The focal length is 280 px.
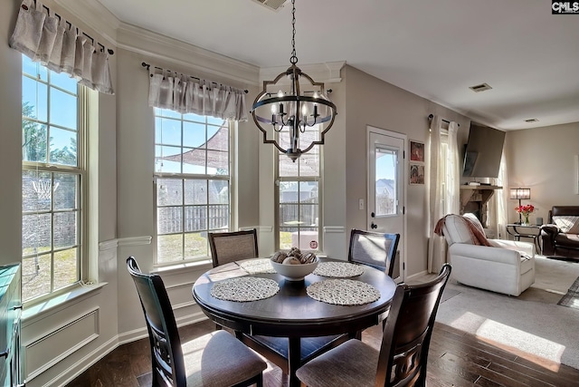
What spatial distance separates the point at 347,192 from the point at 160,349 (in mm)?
2425

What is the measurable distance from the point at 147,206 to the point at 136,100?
962 millimetres

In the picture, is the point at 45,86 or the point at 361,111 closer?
the point at 45,86

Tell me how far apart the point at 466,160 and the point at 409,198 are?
77.4 inches

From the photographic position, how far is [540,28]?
2531 millimetres

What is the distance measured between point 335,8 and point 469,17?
3.77 feet

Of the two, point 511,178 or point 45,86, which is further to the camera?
point 511,178

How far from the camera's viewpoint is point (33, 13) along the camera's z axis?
1.73m

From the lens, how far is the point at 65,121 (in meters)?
2.12

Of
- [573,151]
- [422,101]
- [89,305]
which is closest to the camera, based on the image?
[89,305]

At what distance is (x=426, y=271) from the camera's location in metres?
4.45

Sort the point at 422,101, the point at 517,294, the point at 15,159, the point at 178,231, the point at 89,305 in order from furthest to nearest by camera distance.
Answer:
the point at 422,101
the point at 517,294
the point at 178,231
the point at 89,305
the point at 15,159

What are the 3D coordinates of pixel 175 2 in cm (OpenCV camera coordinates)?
(-87, -147, 218)

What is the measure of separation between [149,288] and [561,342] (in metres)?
3.27

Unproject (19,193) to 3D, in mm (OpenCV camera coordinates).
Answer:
(-1602, 0, 1682)

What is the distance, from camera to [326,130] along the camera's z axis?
1.86m

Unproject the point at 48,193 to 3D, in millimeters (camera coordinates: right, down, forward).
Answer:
(-1685, 0, 1981)

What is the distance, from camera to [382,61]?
3170mm

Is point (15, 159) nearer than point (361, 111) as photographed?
Yes

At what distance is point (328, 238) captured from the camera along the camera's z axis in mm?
3262

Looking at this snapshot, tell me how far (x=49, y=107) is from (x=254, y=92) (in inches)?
75.3

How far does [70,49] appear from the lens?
1.94m

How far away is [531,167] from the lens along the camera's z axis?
6438mm
